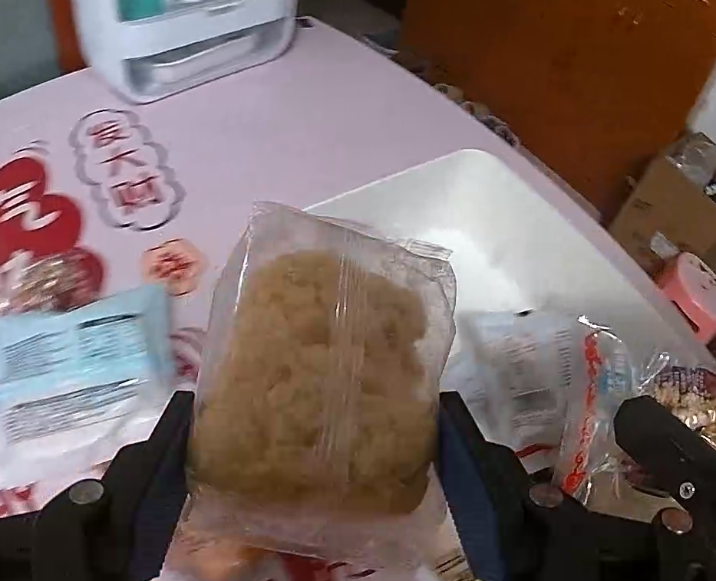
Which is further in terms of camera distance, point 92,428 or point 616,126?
point 616,126

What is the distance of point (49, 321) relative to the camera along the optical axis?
27.0 cm

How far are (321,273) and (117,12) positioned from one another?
0.447 metres

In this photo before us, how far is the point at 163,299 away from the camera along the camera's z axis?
0.312 meters

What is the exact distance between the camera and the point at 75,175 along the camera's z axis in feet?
1.317

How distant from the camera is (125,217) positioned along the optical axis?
1.246 ft

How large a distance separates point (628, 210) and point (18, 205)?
164.2 centimetres

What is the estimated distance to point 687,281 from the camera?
1.142 metres

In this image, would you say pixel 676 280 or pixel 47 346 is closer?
pixel 47 346

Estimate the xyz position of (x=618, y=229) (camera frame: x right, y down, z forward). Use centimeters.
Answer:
(91.9, -20.7, 147.3)

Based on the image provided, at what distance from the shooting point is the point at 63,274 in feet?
0.985

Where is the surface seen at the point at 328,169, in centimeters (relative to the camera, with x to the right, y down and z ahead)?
(-2.8, -12.1, 45.9)

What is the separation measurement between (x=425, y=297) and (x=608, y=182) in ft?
6.133

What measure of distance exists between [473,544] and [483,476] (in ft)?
0.044

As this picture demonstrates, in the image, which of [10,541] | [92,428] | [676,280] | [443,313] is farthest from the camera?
[676,280]

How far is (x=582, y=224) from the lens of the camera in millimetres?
474

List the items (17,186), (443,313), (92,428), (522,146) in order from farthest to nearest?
(522,146) → (17,186) → (92,428) → (443,313)

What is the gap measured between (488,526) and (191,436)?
0.065m

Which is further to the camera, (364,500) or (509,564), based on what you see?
(364,500)

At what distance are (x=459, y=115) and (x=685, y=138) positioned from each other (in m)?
1.438

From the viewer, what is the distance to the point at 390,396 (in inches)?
4.09

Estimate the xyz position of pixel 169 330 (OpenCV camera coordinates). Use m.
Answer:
(-0.136, 0.030, 0.324)

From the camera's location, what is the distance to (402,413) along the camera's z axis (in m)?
0.103
